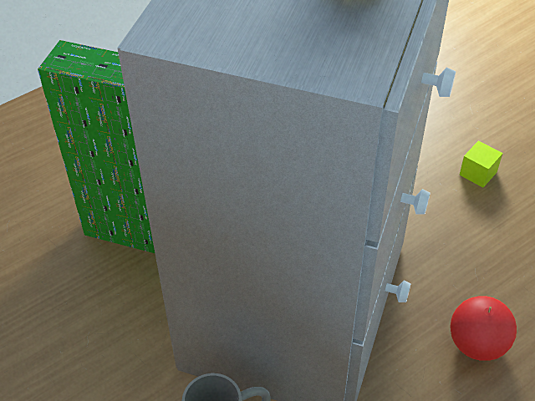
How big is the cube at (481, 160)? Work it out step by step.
True span ≈ 5.7 cm
Edges: (471, 180), (489, 146)
Span in the image = sqrt((489 - 471)^2 + (180 - 146)^2) = 38 px
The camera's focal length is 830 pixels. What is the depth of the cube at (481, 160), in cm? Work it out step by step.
Depth = focal length * true span / span in the image = 830 * 5.7 / 38 = 124.5 cm
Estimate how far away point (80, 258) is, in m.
1.164
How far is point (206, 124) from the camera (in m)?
0.691
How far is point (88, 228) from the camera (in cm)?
117.4
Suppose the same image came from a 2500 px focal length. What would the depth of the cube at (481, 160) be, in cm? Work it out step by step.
Depth = focal length * true span / span in the image = 2500 * 5.7 / 38 = 375.0 cm
